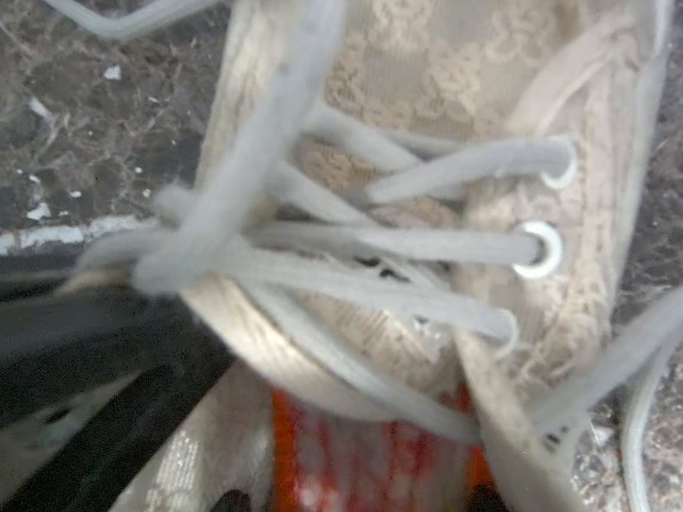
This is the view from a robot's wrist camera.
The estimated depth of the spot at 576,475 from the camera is 12.0 cm.
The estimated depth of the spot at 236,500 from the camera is 8.5 cm.
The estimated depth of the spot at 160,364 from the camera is 6.3 cm.
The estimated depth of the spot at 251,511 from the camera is 9.6 cm.
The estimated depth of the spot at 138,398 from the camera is 6.6 cm.
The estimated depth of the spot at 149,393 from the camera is 6.7 cm.
